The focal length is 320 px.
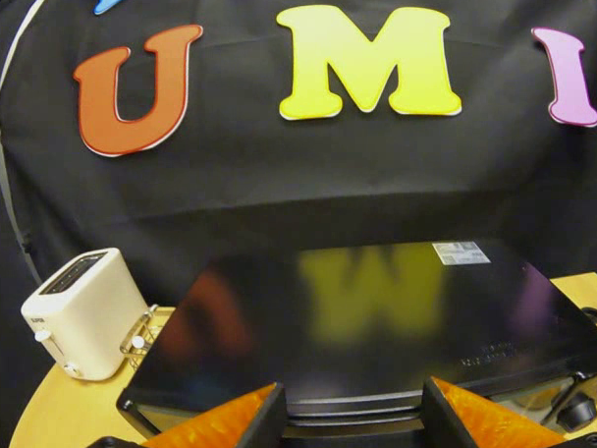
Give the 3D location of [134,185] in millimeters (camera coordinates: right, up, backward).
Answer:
(-324, 93, -550)

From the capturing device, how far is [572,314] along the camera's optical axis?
0.477ft

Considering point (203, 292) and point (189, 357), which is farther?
point (203, 292)

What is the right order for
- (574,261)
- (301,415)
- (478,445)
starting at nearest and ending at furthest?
(478,445), (301,415), (574,261)

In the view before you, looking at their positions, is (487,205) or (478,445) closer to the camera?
(478,445)

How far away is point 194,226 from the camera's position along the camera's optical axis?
22.49 inches

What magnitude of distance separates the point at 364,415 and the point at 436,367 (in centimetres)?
4.9

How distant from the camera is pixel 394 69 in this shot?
0.466 meters

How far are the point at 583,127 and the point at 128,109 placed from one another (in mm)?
938

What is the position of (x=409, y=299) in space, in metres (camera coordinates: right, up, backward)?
(0.077, -0.059, -0.202)

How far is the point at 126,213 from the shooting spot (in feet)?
1.866

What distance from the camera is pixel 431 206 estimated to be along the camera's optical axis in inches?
21.16

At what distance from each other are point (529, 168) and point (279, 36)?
0.551 metres

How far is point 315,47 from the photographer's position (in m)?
0.461

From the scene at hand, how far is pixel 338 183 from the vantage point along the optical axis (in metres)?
0.535

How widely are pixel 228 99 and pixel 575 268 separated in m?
0.903

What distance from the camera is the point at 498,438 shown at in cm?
6.1

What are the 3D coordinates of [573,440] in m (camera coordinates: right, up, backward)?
(0.076, -0.069, -0.041)

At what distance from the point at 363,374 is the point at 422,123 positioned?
49.1 cm

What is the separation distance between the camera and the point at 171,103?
50.1cm

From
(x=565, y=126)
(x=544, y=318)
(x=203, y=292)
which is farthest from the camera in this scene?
(x=565, y=126)

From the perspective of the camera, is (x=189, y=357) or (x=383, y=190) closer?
(x=189, y=357)

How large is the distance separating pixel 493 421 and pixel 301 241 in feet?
1.653
